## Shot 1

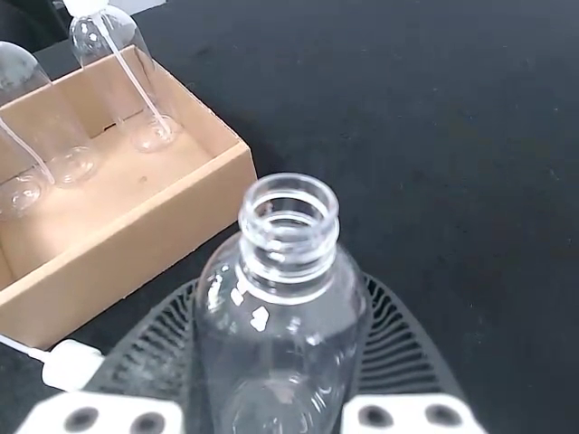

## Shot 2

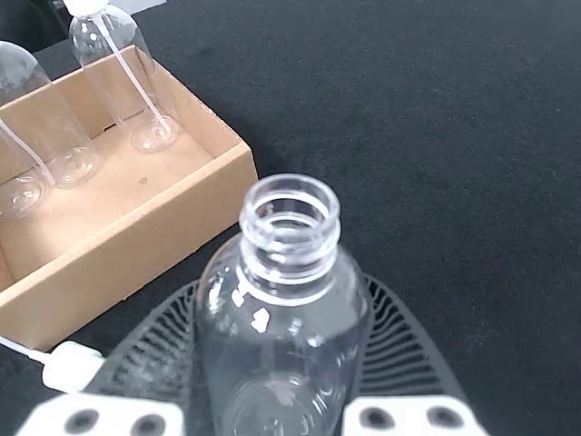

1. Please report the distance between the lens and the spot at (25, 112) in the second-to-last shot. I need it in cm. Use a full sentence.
The distance from the camera to the spot at (25, 112) in the second-to-last shot is 24.7 cm.
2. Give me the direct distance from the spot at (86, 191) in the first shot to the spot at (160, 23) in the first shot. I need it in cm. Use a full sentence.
Going straight from the spot at (86, 191) in the first shot to the spot at (160, 23) in the first shot covers 19.1 cm.
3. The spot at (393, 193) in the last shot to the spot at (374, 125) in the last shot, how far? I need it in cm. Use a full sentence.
The segment joining the spot at (393, 193) in the last shot and the spot at (374, 125) in the last shot has a length of 5.7 cm.
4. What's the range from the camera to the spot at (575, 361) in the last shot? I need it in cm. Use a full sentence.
The range from the camera to the spot at (575, 361) in the last shot is 18.8 cm.
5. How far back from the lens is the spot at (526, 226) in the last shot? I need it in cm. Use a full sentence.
The spot at (526, 226) in the last shot lies at roughly 22.6 cm from the camera.
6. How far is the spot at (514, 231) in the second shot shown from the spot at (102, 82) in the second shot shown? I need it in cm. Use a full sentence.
Going straight from the spot at (514, 231) in the second shot shown to the spot at (102, 82) in the second shot shown covers 25.6 cm.
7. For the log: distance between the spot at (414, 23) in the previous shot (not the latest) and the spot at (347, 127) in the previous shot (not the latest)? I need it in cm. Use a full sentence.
The spot at (414, 23) in the previous shot (not the latest) and the spot at (347, 127) in the previous shot (not the latest) sit about 12.4 cm from each other.
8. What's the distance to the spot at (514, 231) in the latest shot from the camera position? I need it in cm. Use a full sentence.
The spot at (514, 231) in the latest shot appears at a camera distance of 22.6 cm.
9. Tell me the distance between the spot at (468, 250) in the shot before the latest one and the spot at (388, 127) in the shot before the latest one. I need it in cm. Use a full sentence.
The direct distance between the spot at (468, 250) in the shot before the latest one and the spot at (388, 127) in the shot before the latest one works out to 9.8 cm.
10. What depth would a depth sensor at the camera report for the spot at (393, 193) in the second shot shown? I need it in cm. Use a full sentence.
The spot at (393, 193) in the second shot shown has a depth from the camera of 24.8 cm.
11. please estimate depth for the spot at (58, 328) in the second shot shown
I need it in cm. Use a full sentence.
From the lens, the spot at (58, 328) in the second shot shown is about 20.8 cm away.
